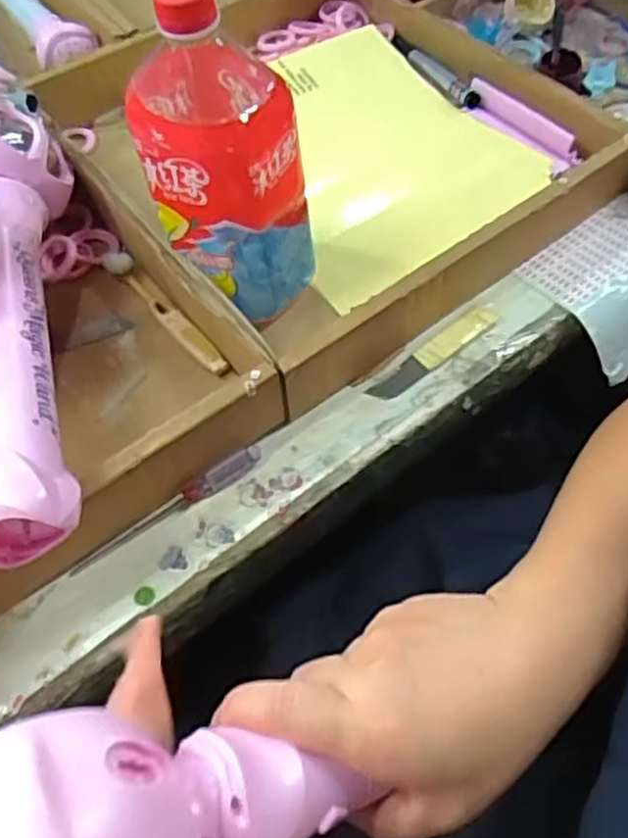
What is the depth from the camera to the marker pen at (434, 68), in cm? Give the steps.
Edges: (392, 38), (477, 107)
Real size across the line of sight ≈ 10.0 cm
Size in pixels = √((477 − 392)² + (107 − 38)²) = 109 px
Focal length ≈ 760 px
Depth = focal length × real size ÷ size in pixels = 760 × 10.0 ÷ 109 = 69.7 cm
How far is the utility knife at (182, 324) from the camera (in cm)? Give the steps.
Edges: (128, 274), (225, 374)
Real size across the line of sight ≈ 9.5 cm
Size in pixels = √((225 − 128)² + (374 − 274)²) = 139 px
Depth = focal length × real size ÷ size in pixels = 760 × 9.5 ÷ 139 = 51.9 cm
